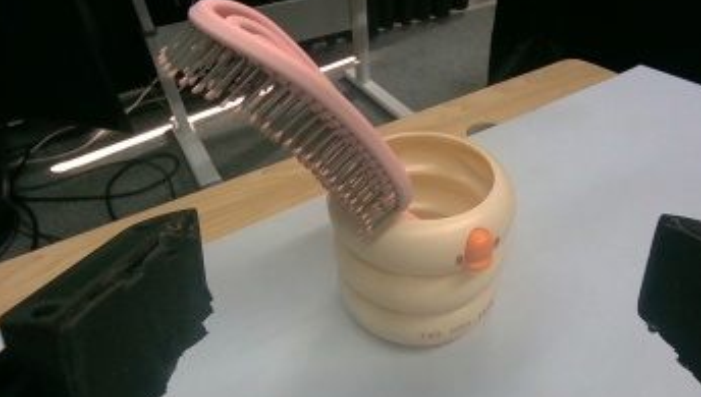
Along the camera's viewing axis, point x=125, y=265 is 7 centimeters out.
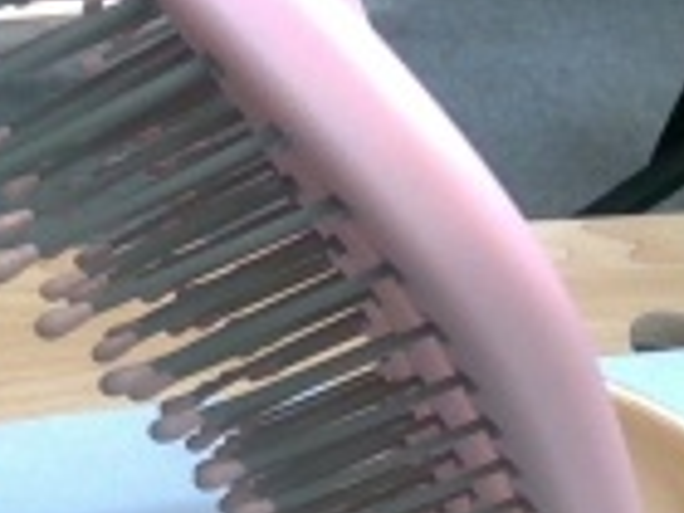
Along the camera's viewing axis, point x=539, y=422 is 7 centimeters out.
